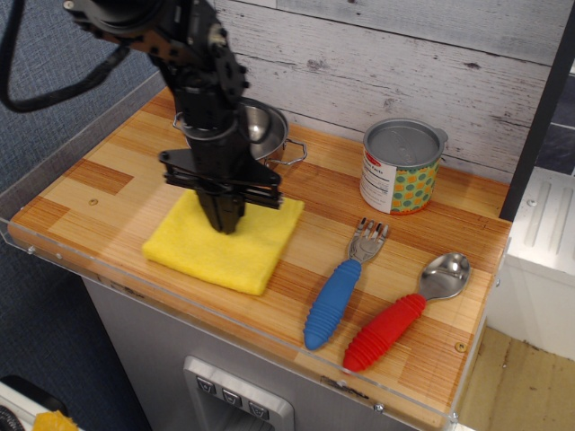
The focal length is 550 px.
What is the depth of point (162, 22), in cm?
26.4
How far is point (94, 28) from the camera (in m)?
0.285
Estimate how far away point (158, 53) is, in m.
0.319
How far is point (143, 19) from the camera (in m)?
0.258
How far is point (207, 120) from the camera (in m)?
0.378
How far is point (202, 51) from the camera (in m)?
0.320
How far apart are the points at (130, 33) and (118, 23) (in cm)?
0.8
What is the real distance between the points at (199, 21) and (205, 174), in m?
0.136
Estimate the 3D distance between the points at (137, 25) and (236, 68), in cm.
11.7
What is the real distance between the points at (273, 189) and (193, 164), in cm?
6.6
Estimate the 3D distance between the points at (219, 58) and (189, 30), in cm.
3.6
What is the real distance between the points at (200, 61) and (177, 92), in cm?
4.7
